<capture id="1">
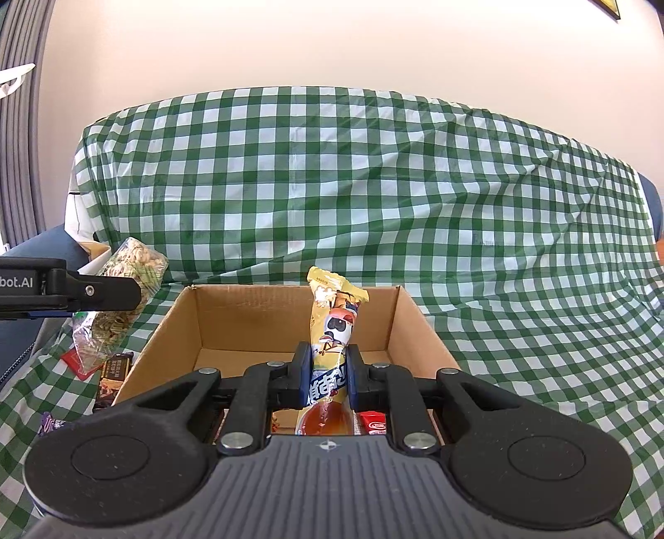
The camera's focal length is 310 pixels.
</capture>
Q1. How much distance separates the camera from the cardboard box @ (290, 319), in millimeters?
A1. 402 millimeters

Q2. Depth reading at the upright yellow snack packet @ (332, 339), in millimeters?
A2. 136 millimeters

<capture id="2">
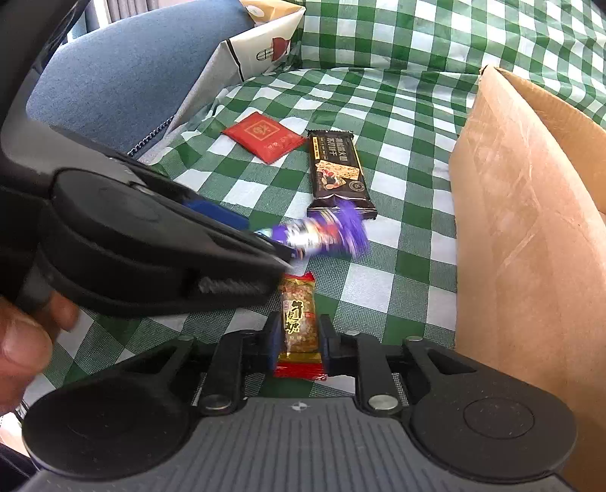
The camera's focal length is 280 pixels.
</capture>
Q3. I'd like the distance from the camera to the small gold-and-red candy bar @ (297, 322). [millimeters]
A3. 135 millimeters

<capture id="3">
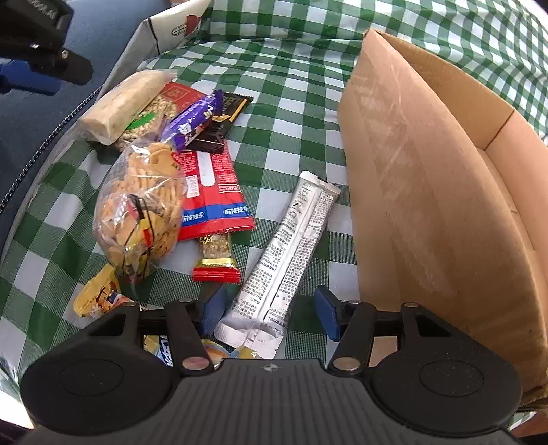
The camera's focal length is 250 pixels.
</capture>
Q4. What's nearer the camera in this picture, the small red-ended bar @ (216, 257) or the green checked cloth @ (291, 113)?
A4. the small red-ended bar

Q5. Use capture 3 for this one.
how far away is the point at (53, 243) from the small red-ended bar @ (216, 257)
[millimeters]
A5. 130 millimeters

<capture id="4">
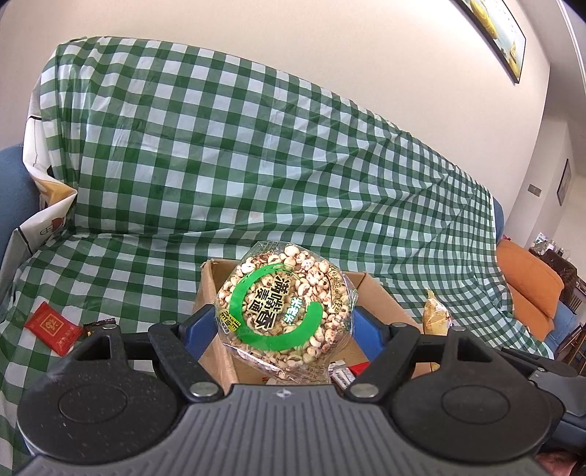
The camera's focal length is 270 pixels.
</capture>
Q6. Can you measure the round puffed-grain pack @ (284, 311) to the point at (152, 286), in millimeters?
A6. 365 millimeters

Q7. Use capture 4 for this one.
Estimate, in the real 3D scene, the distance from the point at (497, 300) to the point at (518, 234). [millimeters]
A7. 2059 millimeters

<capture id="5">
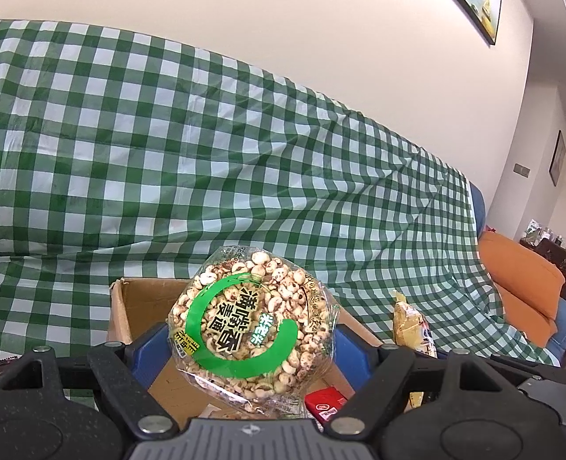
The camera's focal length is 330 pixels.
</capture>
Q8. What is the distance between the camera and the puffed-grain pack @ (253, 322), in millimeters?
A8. 139 millimeters

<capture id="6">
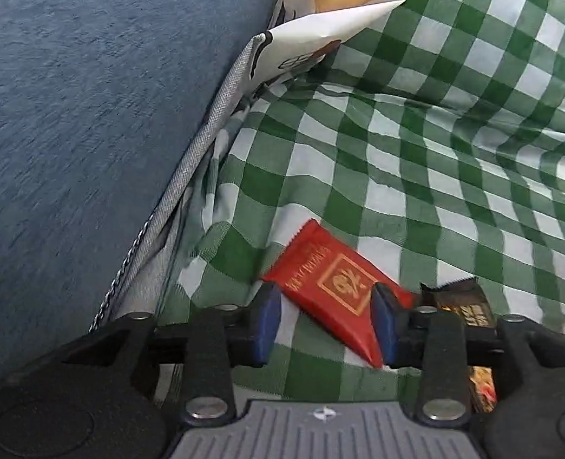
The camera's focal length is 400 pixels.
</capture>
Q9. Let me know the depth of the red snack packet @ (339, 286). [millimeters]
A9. 216 millimeters

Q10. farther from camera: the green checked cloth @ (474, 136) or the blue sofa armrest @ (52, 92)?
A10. the green checked cloth

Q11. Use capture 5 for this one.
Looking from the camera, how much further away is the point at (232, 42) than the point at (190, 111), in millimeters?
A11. 145 millimeters

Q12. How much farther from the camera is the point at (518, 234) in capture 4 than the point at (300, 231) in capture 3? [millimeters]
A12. 1931 millimeters

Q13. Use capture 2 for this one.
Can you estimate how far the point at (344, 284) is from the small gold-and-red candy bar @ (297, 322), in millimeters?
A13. 69 millimeters

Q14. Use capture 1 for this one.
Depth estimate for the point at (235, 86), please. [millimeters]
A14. 660 millimeters

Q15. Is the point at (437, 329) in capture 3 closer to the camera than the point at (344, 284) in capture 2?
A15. yes

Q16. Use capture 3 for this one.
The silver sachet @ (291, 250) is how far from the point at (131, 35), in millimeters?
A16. 364 millimeters

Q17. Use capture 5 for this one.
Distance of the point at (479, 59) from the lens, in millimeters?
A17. 1231 millimeters

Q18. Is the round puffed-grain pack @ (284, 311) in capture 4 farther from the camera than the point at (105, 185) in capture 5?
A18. no

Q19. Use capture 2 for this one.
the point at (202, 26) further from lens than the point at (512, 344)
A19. yes

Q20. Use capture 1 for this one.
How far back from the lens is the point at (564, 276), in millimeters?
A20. 630 millimeters

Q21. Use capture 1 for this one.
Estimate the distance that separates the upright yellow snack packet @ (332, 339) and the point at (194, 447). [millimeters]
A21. 89 millimeters

